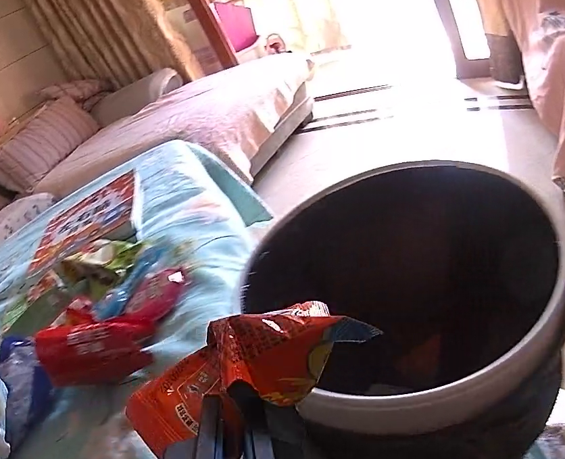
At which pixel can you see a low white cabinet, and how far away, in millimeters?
no low white cabinet in view

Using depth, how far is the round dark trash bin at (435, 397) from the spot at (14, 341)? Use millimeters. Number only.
301

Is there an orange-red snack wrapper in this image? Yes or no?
yes

